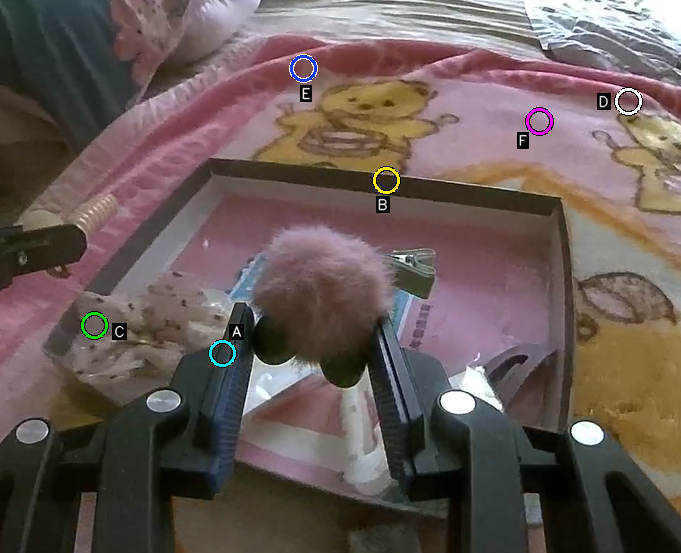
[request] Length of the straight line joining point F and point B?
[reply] 0.228 meters
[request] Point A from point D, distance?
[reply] 0.567 meters
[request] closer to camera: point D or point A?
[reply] Point A
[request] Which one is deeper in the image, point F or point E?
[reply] Point E
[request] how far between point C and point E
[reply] 0.444 meters
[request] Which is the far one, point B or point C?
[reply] Point B
